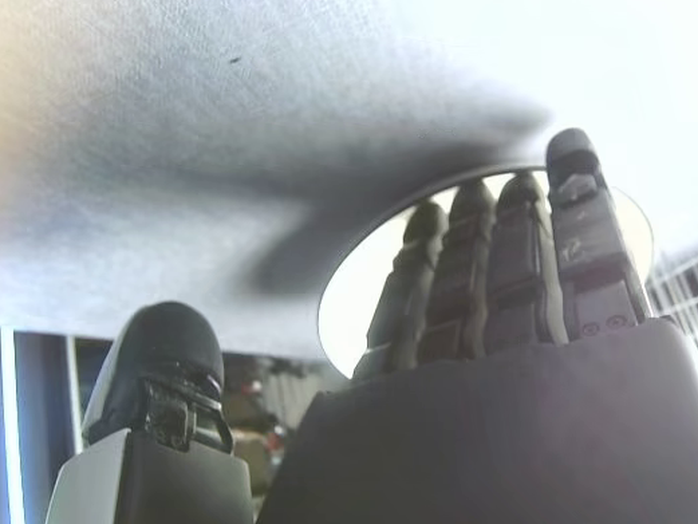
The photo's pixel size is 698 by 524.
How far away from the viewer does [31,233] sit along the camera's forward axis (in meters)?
0.17

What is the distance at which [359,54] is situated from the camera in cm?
11.9

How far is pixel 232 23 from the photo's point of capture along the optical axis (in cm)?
10.3

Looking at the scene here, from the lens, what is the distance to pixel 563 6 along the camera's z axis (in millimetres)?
116

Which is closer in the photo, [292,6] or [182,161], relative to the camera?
[292,6]

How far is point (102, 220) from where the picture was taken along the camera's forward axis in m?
0.17

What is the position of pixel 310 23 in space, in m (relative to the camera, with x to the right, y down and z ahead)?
(-0.009, -0.055, 0.107)

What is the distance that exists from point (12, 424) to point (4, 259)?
0.45 meters

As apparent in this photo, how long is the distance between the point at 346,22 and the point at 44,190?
0.11 m

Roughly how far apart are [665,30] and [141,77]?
152 mm

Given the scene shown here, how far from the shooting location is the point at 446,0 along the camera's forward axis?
0.11 meters

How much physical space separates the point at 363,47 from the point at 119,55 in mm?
56

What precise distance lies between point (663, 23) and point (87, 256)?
0.23 m

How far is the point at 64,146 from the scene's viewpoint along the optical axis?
130 mm

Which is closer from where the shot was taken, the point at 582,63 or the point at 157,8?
the point at 157,8

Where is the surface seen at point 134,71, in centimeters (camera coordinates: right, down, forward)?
(-4.9, -4.4, 11.1)

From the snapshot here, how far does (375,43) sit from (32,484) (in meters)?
0.61

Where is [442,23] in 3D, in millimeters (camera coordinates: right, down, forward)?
(24, -60, 114)

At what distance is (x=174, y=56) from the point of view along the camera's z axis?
0.11 meters

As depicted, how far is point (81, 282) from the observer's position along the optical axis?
0.22 metres

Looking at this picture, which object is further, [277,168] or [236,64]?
[277,168]
